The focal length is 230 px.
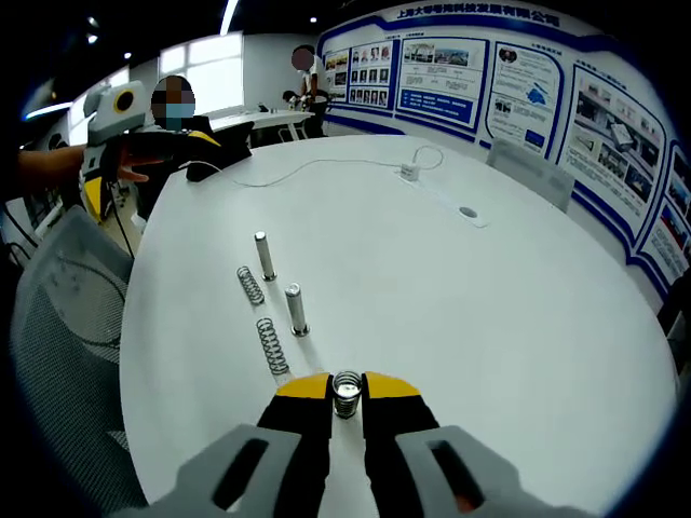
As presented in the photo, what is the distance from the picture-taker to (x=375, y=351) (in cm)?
19.0

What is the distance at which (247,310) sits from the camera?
0.213m

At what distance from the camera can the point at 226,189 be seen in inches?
17.06

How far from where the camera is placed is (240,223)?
0.328 metres

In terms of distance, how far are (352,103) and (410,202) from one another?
3.647 metres

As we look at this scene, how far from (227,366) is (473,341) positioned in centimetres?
23.4

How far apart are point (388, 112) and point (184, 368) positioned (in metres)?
3.266

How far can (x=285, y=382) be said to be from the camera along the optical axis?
163 millimetres

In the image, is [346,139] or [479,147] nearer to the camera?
[346,139]

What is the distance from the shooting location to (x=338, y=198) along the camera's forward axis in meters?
0.399

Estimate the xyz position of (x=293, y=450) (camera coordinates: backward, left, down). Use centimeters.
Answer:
(-4.6, 1.5, 5.0)

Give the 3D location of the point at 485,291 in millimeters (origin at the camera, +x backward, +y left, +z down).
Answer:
(-247, -169, 31)

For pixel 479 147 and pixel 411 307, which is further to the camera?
pixel 479 147

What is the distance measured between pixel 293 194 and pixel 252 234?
5.40 inches

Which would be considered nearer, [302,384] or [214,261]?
[302,384]

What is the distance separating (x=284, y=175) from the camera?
483 millimetres

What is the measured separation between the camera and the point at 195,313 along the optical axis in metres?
0.202
